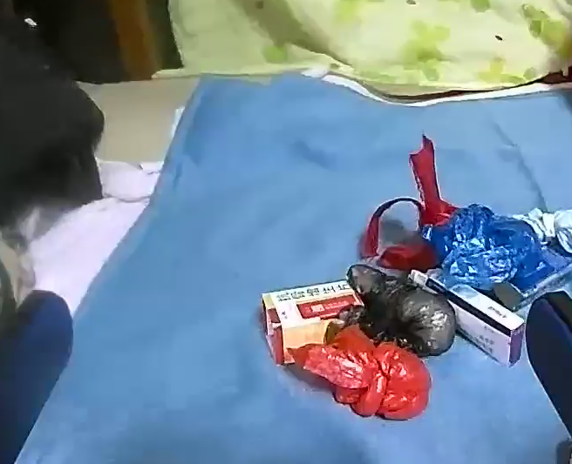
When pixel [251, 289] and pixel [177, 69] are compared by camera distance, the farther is pixel [177, 69].
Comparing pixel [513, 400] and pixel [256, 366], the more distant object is pixel [256, 366].
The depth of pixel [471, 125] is 793 mm.
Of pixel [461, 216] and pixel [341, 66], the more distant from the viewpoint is pixel [341, 66].
